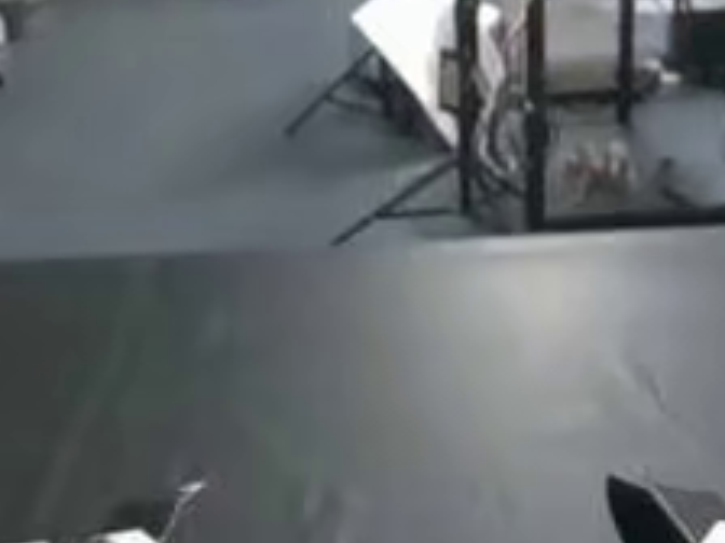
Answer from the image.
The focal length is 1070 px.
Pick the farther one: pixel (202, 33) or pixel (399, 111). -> pixel (202, 33)
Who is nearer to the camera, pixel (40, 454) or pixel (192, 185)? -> pixel (40, 454)
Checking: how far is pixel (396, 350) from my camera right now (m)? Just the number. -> 0.53
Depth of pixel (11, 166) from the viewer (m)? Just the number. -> 3.43
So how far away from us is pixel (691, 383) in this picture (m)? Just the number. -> 0.49
